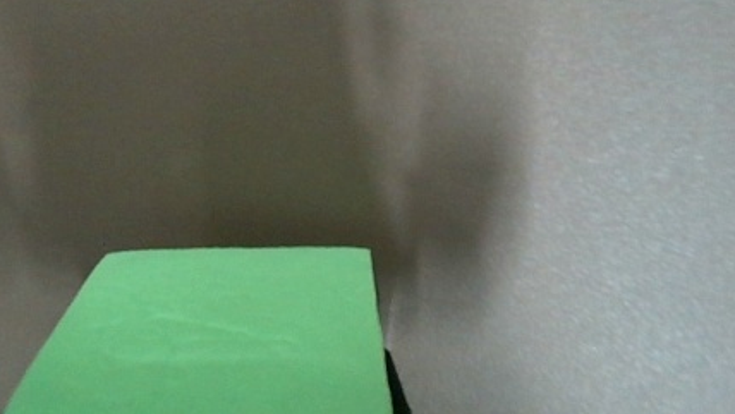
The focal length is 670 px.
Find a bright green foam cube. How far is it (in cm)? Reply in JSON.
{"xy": [201, 407], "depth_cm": 10.3}
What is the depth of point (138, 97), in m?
0.159
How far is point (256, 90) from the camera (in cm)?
15.2
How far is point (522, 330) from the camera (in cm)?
15.3
